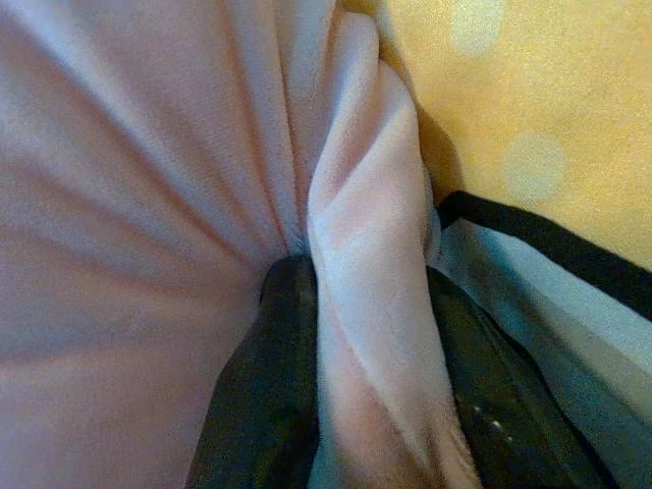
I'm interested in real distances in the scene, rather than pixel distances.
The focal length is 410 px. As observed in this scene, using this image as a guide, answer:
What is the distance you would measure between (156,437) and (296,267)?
4.1 cm

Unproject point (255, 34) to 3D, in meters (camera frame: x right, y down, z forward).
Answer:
(-0.013, -0.039, 0.078)

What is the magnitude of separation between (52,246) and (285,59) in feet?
0.181

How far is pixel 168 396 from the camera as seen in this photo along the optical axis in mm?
80

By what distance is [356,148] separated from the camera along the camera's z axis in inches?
3.31

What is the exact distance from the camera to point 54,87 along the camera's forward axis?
2.65 inches

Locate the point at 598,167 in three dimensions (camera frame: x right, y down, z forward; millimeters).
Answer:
(45, -12, 68)

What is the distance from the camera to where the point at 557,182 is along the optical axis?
7.4 centimetres

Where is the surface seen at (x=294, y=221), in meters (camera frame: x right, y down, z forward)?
(-0.007, -0.004, 0.088)

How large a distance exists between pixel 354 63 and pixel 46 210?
6.5 cm

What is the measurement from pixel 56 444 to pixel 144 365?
1.8 cm

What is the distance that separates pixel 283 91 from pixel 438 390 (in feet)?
0.203

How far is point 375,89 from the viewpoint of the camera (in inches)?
3.54

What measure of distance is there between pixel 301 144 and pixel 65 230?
4.6cm

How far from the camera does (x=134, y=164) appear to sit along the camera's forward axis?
0.242ft

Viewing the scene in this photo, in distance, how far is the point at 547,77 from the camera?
0.069 metres

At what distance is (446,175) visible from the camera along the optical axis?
0.321ft

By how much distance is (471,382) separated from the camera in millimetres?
62
